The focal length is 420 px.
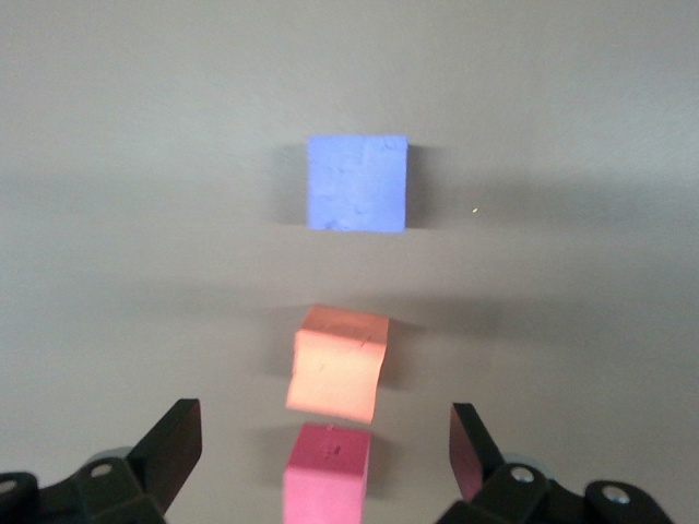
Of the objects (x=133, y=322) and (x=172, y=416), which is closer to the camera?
(x=172, y=416)

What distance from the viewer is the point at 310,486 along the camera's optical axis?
31.7cm

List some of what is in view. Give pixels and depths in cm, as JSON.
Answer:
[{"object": "pinkish-red block", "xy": [327, 474], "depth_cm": 31.5}, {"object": "orange block", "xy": [338, 366], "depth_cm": 29.6}, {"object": "purple block", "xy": [358, 183], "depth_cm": 26.3}]

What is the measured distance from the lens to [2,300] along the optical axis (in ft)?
1.250

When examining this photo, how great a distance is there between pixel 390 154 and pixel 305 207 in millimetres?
96

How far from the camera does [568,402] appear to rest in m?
0.338

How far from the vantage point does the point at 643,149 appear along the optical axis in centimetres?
29.1

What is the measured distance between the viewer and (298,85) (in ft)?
1.013

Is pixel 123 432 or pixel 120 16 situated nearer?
pixel 120 16

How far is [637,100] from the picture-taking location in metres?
0.285

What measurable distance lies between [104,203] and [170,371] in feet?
0.509

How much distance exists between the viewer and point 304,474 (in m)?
0.316

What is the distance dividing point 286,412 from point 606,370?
0.868ft

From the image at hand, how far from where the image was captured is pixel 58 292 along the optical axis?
0.372m

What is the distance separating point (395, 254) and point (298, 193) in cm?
8.9

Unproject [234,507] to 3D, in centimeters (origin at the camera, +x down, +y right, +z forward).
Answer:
(23.0, -11.4, 40.2)

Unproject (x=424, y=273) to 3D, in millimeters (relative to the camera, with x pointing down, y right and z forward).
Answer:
(5, 55, 329)

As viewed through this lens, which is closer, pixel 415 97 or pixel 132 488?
pixel 132 488
